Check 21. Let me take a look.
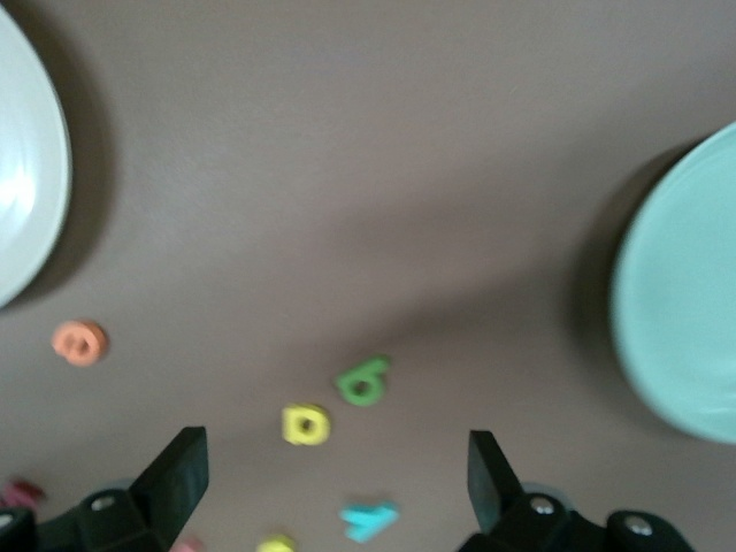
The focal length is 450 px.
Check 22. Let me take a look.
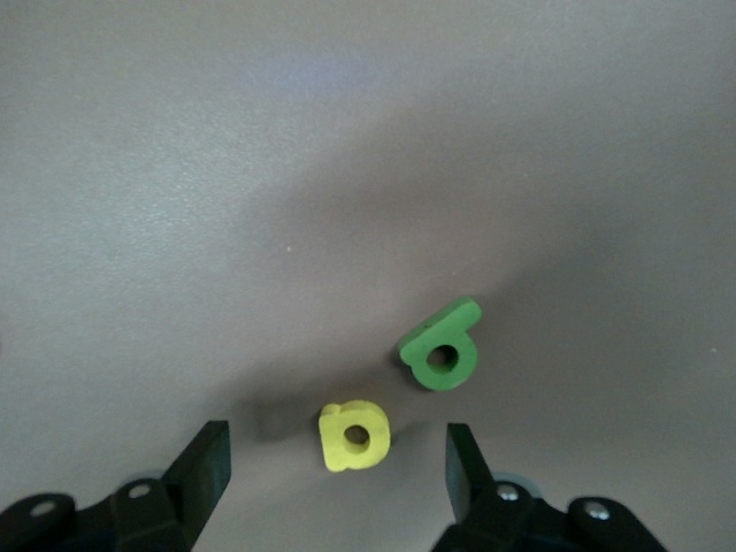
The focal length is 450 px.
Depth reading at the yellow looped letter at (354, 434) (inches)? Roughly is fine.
7 inches
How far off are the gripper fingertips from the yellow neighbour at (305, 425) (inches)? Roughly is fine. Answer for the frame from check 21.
5 inches
